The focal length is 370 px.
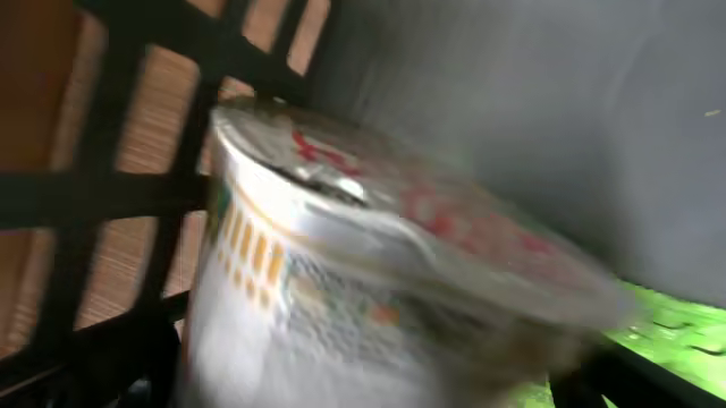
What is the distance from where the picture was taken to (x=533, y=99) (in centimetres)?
13.0

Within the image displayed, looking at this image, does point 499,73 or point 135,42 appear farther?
point 499,73

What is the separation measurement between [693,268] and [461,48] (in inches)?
4.35

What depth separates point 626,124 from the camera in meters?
0.125

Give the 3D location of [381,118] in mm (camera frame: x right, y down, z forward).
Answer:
(7, -33, 142)

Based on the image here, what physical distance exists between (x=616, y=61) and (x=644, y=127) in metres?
0.024

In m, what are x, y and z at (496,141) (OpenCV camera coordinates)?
(0.048, -0.023, 0.134)

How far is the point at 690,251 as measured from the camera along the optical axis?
124 millimetres

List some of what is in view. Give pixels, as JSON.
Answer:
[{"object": "blurred cup noodle", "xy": [374, 272]}]

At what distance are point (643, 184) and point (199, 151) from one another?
0.142 meters

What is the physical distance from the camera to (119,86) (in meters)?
0.069

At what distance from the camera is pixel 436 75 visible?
13.5cm

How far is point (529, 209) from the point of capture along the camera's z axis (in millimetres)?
135

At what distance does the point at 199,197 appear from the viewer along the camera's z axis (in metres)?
0.099

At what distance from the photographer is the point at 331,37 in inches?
5.16

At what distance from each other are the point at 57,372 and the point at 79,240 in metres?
0.024
